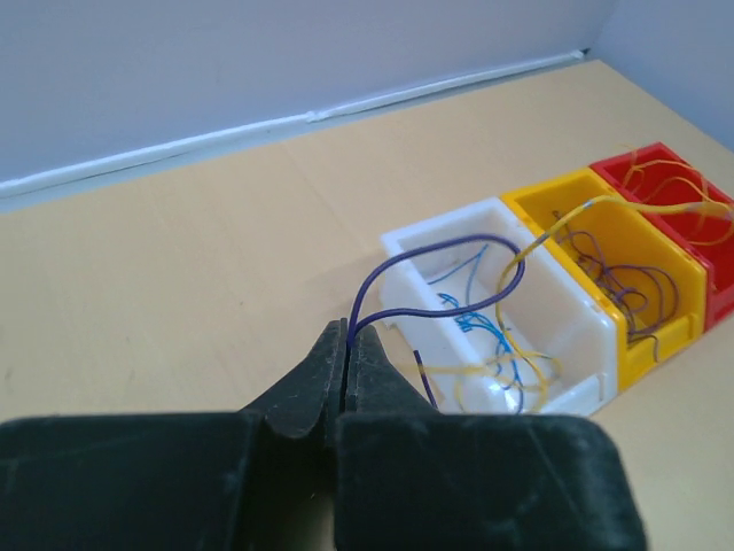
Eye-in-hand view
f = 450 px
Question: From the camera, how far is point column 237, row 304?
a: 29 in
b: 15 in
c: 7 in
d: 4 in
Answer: b

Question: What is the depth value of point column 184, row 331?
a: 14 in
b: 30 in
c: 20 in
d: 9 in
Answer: a

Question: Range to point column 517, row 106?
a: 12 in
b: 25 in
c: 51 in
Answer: b

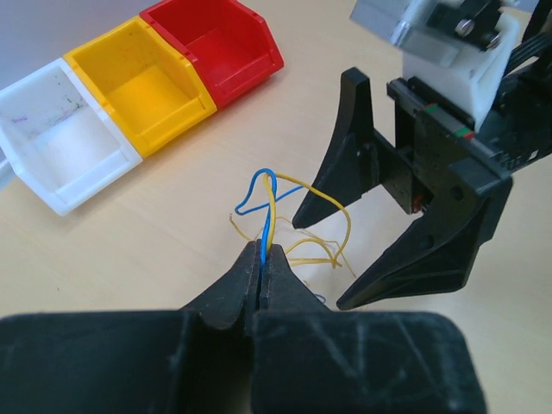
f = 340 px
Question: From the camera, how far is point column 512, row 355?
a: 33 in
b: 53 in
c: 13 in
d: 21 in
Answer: c

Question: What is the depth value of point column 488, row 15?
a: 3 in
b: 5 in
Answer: b

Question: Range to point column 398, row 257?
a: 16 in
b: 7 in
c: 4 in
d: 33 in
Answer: b

